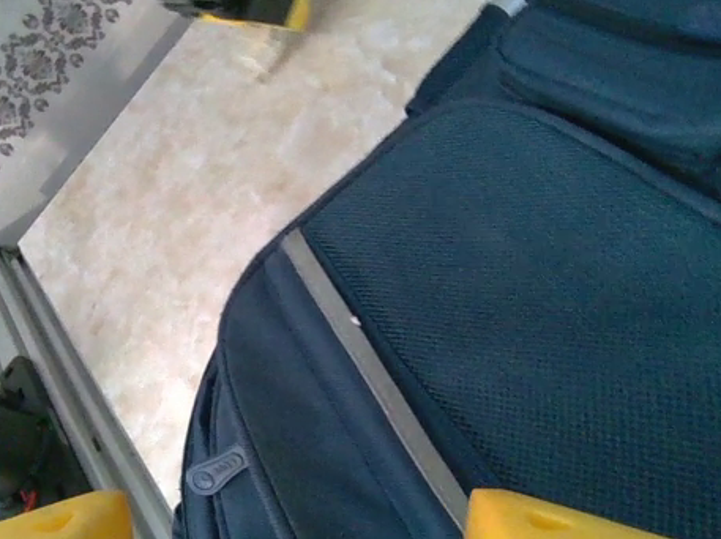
Prompt: do i go right to grab the bag at (535, 304)? True or false?
Response: true

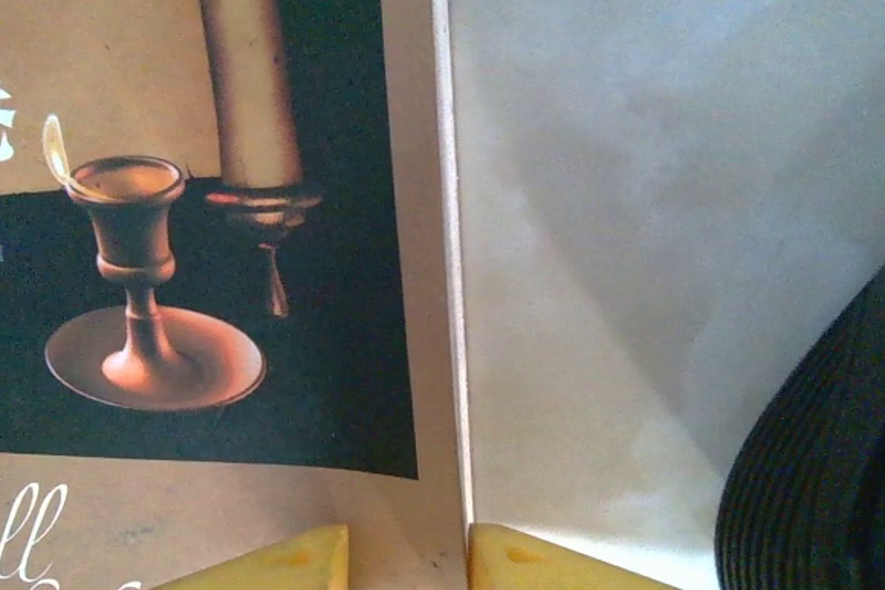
Prompt: do i go right to grab the book at (187, 359)? True or false?
Response: false

